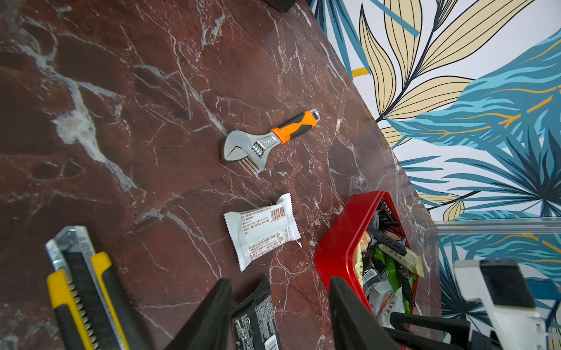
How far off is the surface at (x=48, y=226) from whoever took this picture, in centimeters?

~12.9 cm

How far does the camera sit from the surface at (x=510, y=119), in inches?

~17.9 in

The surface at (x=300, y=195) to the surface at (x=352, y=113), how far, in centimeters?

~26.7 cm

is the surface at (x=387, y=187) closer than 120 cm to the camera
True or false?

true

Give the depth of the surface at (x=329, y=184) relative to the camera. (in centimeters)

~34.3 cm

